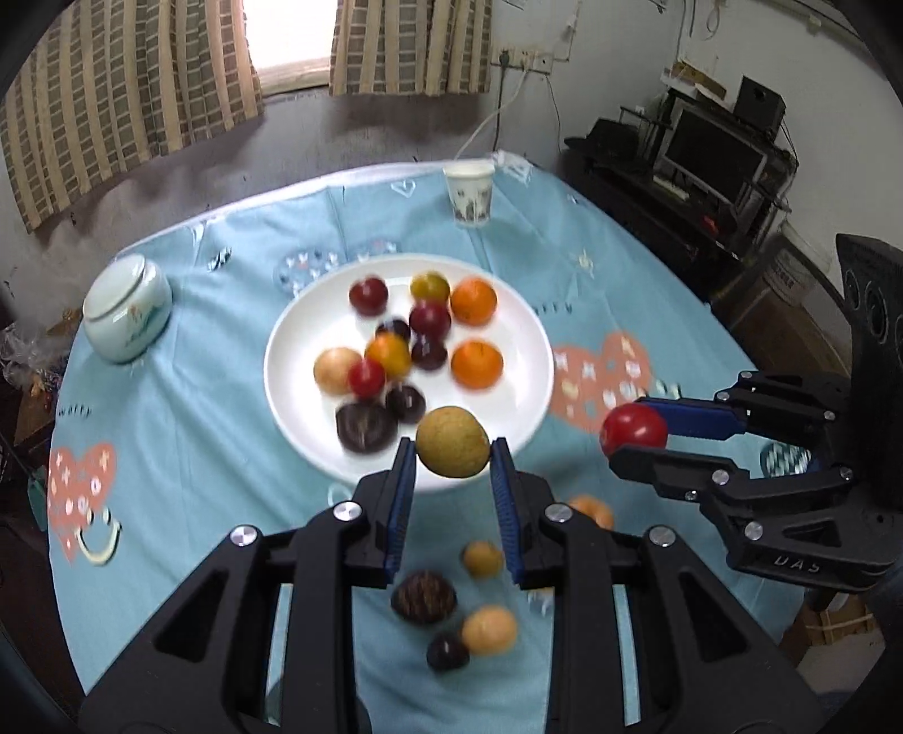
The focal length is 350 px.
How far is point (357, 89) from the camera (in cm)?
68.4
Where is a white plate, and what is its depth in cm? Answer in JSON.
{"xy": [321, 319], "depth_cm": 32.9}
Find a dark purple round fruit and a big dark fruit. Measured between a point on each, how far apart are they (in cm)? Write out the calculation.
Dark purple round fruit: at (428, 353), depth: about 29.8 cm
Big dark fruit: at (365, 427), depth: about 24.7 cm
Offset in the image plane: about 7.0 cm
Depth offset = 29.8 - 24.7 = 5.1 cm
Distance = sqrt(offset in the image plane^2 + depth offset^2) = sqrt(7.0^2 + 5.1^2) = 8.7 cm
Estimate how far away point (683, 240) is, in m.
0.84
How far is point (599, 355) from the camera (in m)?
0.34
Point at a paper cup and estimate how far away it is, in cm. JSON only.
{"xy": [468, 179], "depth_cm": 41.5}
